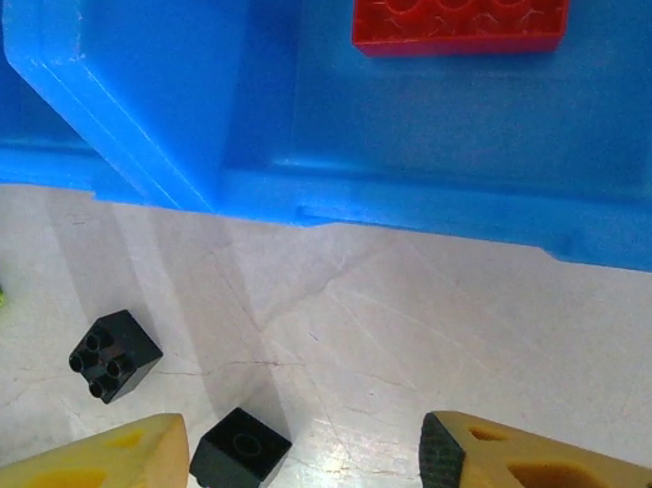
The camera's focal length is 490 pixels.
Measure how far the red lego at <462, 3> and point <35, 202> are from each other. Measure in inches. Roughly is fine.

The distance separating the red lego at <462, 3> and point <35, 202> is roughly 9 inches.

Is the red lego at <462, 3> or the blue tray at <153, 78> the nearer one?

Of the two, the red lego at <462, 3> and the blue tray at <153, 78>, the one nearest the camera is the blue tray.

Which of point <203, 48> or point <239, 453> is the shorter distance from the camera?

Between point <203, 48> and point <239, 453>, the one that comes first in depth is point <203, 48>.

